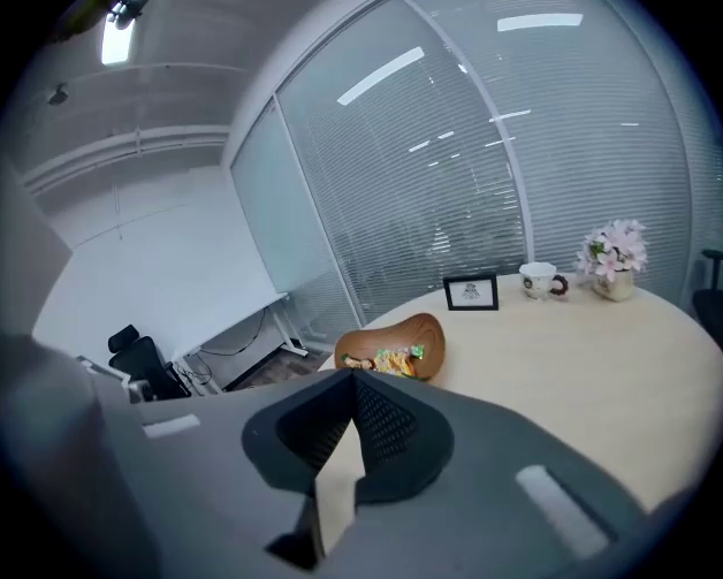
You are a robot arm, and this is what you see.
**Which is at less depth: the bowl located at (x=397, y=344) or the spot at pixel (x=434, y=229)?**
The bowl located at (x=397, y=344)

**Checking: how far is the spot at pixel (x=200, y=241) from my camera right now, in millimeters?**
1317 mm

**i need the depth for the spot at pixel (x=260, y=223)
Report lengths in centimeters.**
151.4 cm

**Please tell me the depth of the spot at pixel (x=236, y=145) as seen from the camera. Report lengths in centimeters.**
122.8 cm

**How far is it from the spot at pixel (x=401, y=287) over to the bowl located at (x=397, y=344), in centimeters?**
64.2 cm

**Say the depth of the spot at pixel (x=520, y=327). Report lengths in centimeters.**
32.5 cm

